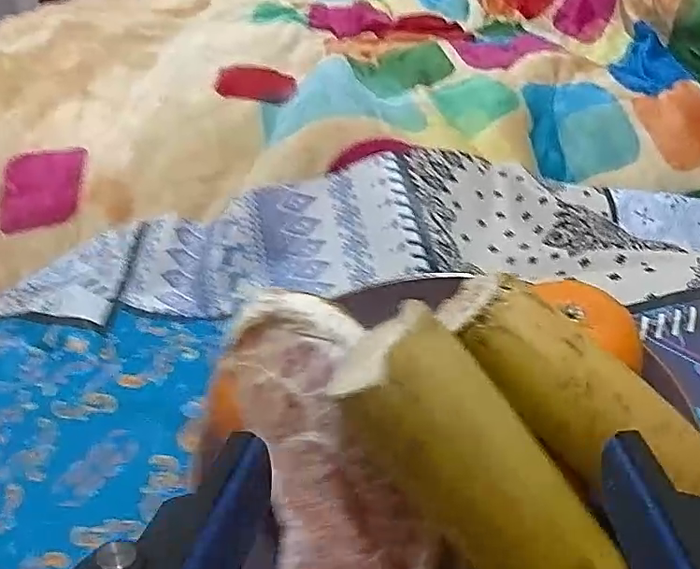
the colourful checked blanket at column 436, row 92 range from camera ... 55.4 cm
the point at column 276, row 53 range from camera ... 64.4 cm
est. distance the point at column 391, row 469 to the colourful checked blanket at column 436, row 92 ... 48.6 cm
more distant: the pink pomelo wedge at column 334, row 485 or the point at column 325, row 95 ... the point at column 325, row 95
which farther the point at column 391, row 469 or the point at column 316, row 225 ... the point at column 316, row 225
